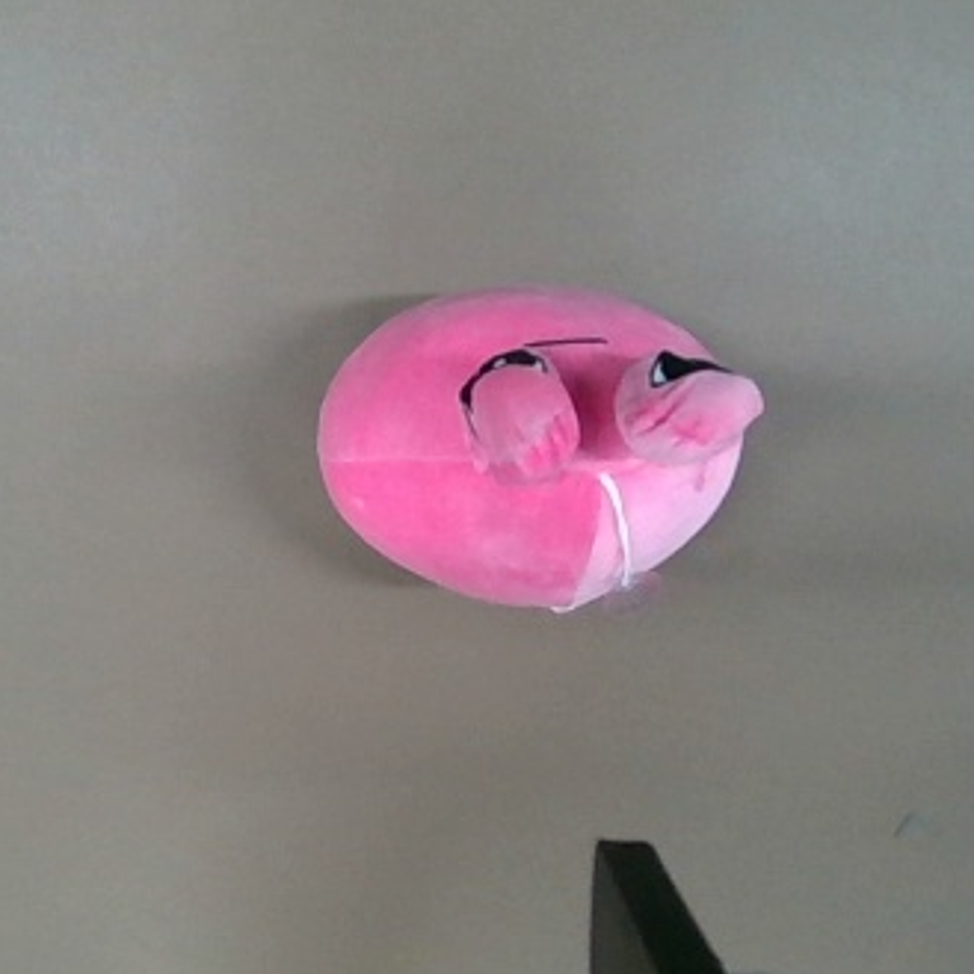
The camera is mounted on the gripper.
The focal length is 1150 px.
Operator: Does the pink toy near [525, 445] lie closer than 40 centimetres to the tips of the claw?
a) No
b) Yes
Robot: b
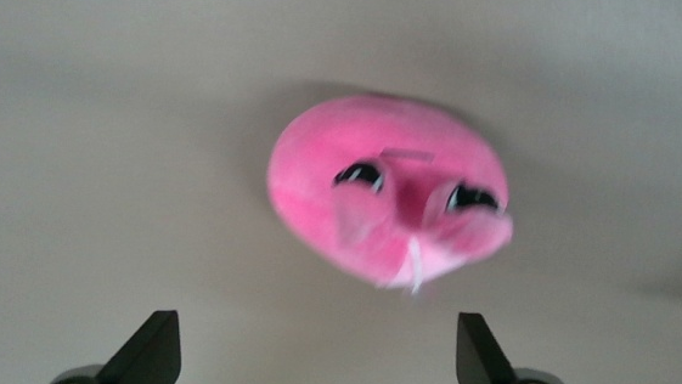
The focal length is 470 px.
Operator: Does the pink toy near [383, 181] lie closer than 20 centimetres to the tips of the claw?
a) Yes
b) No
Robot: a
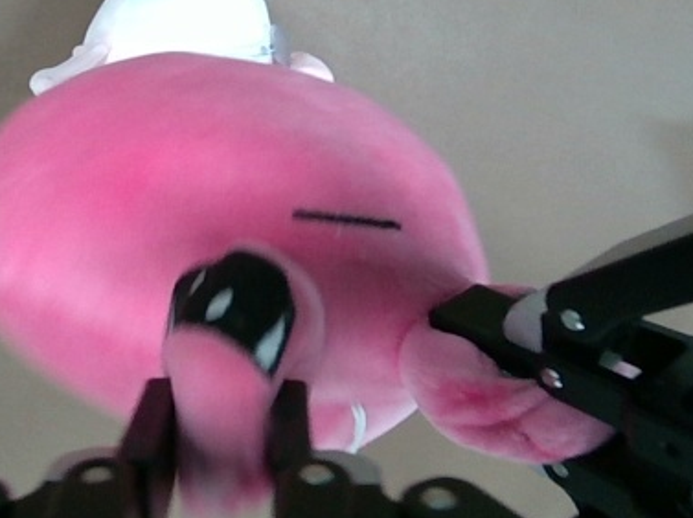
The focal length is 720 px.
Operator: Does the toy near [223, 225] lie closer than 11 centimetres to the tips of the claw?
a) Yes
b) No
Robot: a
